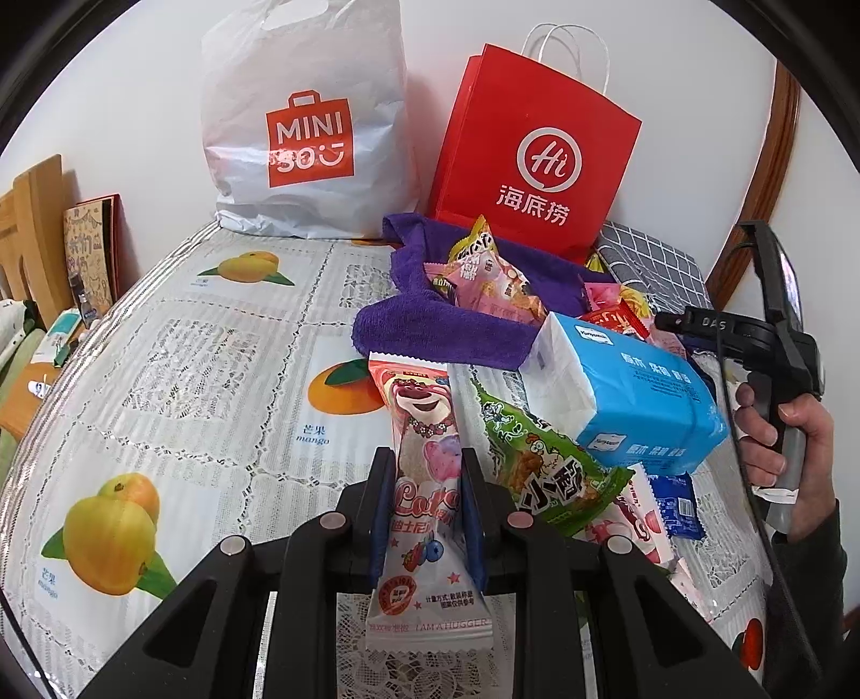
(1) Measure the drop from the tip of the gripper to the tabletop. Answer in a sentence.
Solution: To bring its tips level with the tabletop, the hand must descend 28 mm.
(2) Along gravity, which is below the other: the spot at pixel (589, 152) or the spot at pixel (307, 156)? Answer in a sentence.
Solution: Of the spot at pixel (589, 152) and the spot at pixel (307, 156), the spot at pixel (307, 156) is lower.
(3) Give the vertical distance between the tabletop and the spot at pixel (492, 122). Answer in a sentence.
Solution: The spot at pixel (492, 122) is 170 mm above the tabletop.
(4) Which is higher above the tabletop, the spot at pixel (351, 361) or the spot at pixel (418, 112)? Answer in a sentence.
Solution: The one that's higher is the spot at pixel (418, 112).
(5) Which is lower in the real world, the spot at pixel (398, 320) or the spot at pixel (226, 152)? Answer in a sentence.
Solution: Of the spot at pixel (398, 320) and the spot at pixel (226, 152), the spot at pixel (398, 320) is lower.
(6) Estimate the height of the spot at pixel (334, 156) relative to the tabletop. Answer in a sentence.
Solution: Measured up from the tabletop, the spot at pixel (334, 156) is at 95 mm.
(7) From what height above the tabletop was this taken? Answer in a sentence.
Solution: The camera is 138 mm above the tabletop.
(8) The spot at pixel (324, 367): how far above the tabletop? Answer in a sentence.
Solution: The spot at pixel (324, 367) is 0 mm above the tabletop.
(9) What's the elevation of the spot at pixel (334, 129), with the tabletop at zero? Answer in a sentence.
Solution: Relative to the tabletop, the height of the spot at pixel (334, 129) is 124 mm.
